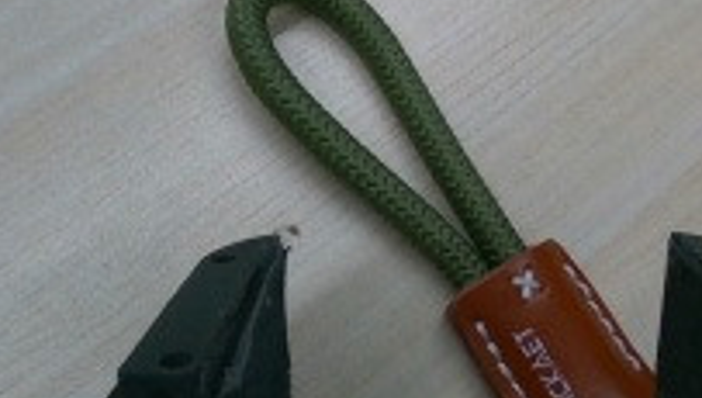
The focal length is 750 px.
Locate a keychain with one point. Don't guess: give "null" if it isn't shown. <513, 323>
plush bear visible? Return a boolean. False
